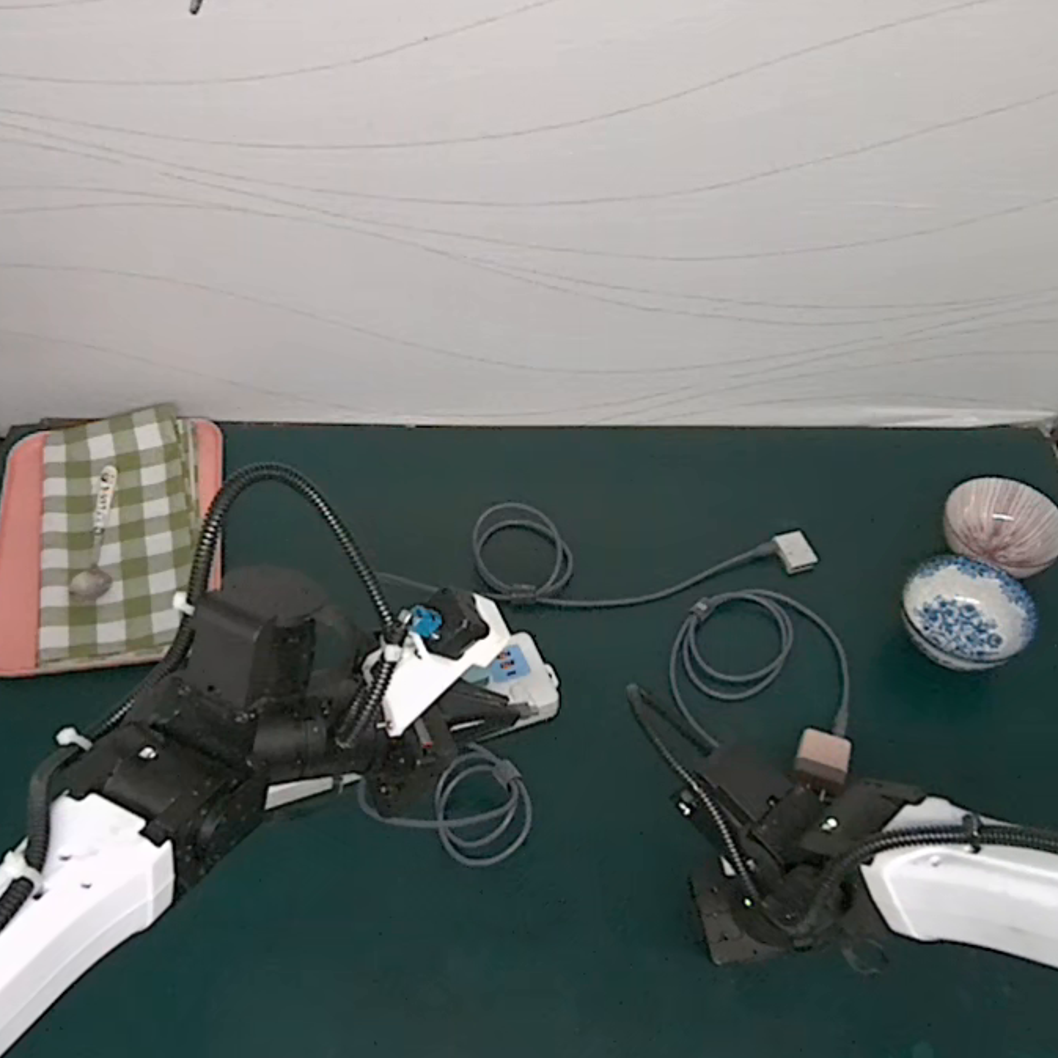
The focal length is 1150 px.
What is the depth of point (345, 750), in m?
0.665
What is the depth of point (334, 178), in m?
1.053
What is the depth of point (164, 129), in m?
1.010
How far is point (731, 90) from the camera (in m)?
0.964
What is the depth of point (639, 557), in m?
1.107
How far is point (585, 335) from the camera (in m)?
1.197
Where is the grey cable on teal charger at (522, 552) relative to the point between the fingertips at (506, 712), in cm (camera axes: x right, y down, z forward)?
2.2, -10.1, 36.1
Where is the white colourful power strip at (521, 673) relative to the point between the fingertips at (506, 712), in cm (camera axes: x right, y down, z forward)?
1.7, 0.5, 25.9
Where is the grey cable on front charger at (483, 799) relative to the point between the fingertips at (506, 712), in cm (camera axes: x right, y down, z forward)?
-1.6, 10.2, 19.9
